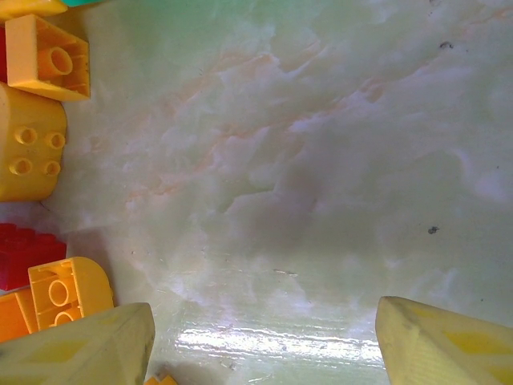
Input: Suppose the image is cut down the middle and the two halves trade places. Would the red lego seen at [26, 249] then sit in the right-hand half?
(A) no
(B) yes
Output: (B) yes
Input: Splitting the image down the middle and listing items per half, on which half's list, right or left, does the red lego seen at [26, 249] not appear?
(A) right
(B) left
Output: (A) right
